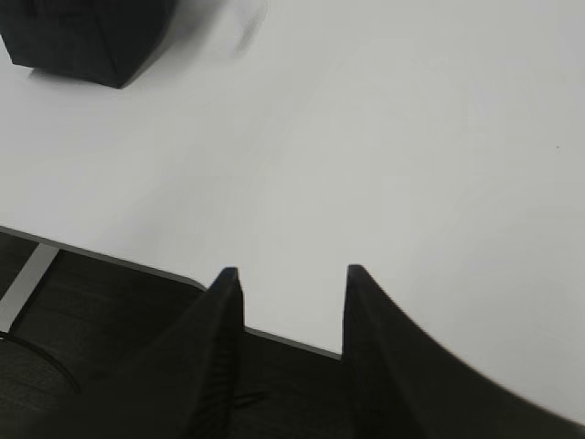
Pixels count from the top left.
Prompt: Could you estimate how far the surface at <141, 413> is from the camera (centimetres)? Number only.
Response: 6.1

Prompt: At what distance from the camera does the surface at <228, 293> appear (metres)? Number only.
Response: 0.100

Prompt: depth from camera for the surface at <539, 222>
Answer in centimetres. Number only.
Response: 39.0

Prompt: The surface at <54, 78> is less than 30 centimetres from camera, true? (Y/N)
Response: N

